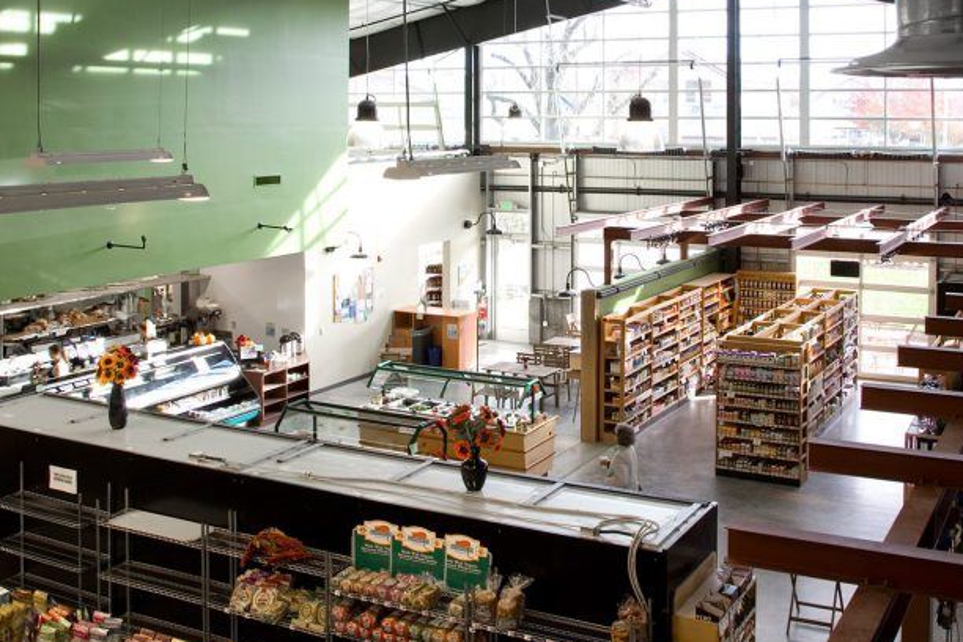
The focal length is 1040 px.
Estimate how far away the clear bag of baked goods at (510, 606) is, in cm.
582.4
